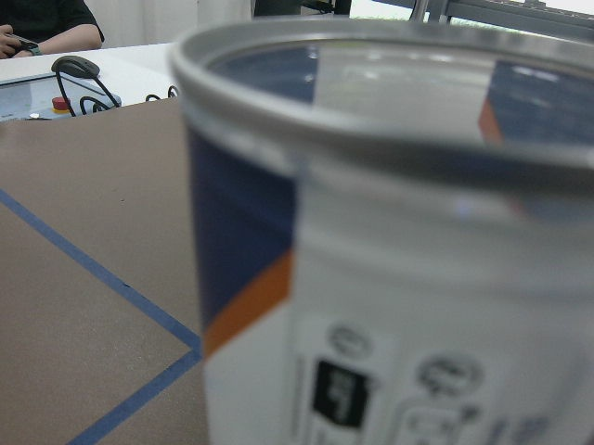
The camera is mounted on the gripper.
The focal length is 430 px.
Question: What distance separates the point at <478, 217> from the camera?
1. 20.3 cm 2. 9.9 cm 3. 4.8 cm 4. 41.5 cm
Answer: 2

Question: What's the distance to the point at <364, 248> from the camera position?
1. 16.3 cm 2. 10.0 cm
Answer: 2

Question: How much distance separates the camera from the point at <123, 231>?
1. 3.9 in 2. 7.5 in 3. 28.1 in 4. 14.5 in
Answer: 4

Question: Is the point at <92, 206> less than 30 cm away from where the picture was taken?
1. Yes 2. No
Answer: 2

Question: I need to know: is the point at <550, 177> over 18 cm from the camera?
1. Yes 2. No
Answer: 2

